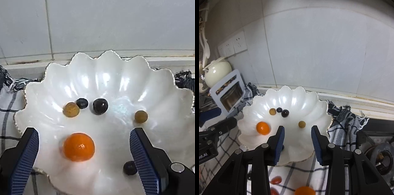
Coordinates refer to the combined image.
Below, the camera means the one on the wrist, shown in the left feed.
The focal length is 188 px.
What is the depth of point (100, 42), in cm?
37.7
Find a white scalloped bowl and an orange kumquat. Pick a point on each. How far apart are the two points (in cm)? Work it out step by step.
White scalloped bowl: pixel (147, 77), depth ≈ 35.4 cm
Orange kumquat: pixel (79, 146), depth ≈ 24.7 cm
Difference across the image ≈ 16.4 cm
Depth difference = 35.4 − 24.7 = 10.7 cm
Total distance = √(difference across the image² + depth difference²) = √(16.4² + 10.7²) = 19.6 cm
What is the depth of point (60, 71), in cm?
34.3
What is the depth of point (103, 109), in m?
0.324
